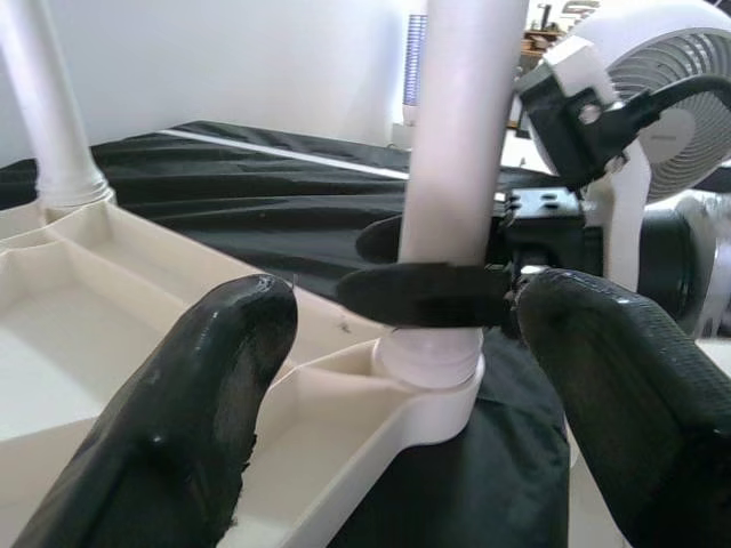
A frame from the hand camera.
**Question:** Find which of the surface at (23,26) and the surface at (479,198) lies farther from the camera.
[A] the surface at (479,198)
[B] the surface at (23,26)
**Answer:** [B]

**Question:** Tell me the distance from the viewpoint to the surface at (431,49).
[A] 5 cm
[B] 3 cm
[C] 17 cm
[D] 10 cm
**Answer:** [C]

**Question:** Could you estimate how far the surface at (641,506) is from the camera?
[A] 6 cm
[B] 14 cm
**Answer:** [A]

